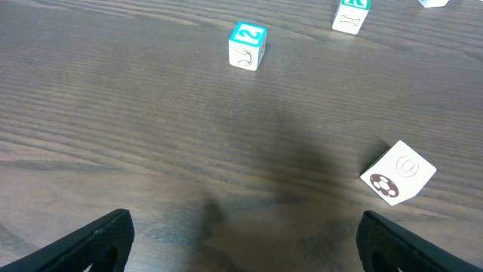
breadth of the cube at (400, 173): 3.9 cm.
